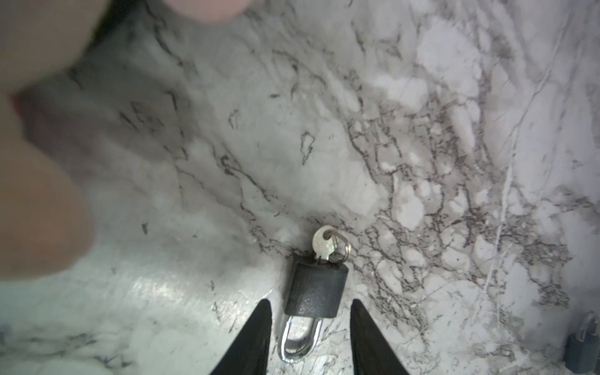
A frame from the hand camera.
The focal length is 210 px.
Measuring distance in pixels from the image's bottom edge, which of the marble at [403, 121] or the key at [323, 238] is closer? the key
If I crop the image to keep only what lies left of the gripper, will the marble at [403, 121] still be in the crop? no
